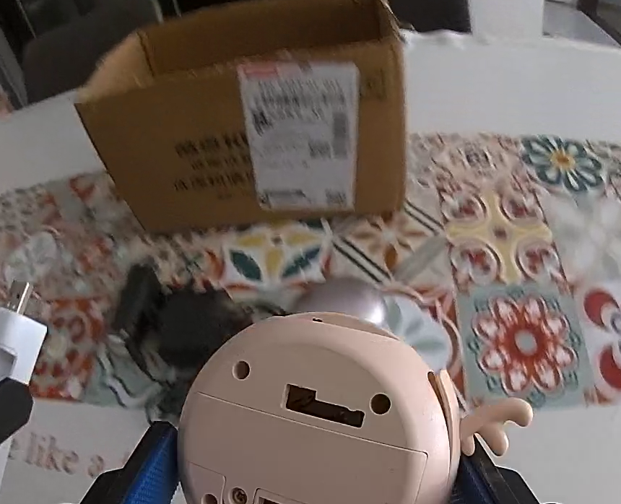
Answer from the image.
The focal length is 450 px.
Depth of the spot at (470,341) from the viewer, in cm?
28.1
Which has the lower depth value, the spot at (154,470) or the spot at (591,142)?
spot at (154,470)
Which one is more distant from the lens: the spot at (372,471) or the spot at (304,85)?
spot at (304,85)
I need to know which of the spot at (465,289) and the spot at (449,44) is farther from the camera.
spot at (449,44)
